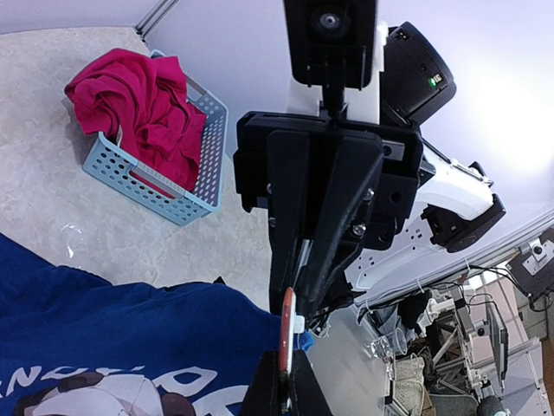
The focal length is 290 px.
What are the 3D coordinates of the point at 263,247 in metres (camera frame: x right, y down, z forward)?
(-0.027, 0.092, 0.645)

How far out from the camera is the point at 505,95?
511 mm

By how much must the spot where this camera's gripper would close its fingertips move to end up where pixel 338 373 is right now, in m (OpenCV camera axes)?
(0.149, 0.347, 0.540)

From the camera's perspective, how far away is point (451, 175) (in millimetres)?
300

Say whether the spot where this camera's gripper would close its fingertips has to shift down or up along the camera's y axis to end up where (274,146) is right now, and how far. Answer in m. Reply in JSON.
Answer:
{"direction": "up", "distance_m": 0.078}

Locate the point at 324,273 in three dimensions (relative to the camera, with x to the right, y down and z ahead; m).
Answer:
(0.017, 0.024, 0.104)

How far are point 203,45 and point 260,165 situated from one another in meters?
0.652

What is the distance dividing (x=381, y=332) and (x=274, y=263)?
0.968 m

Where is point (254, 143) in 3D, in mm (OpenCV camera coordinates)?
(-11, -31, 151)

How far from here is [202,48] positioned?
670 mm

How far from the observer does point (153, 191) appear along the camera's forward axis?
408 mm

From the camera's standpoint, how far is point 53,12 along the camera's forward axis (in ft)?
1.218

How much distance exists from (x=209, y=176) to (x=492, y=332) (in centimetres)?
89.5

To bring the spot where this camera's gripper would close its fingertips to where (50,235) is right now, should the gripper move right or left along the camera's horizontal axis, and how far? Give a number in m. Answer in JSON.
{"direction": "left", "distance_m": 0.270}

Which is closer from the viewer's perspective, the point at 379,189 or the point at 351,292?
the point at 379,189

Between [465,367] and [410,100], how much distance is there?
3.775m

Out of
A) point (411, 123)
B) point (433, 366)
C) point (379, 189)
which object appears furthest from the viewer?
point (433, 366)

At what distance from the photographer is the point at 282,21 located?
1.955 ft

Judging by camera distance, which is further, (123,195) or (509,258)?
(509,258)

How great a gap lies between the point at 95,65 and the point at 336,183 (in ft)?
1.371

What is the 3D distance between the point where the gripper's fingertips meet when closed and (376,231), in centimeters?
9.7

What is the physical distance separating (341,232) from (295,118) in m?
0.071

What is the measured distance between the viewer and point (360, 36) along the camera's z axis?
10.0 cm

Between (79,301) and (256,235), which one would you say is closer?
(79,301)

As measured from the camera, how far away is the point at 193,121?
1.874 feet

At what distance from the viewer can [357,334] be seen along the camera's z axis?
79.3 centimetres

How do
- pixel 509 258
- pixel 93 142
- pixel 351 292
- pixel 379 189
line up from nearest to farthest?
1. pixel 379 189
2. pixel 93 142
3. pixel 351 292
4. pixel 509 258
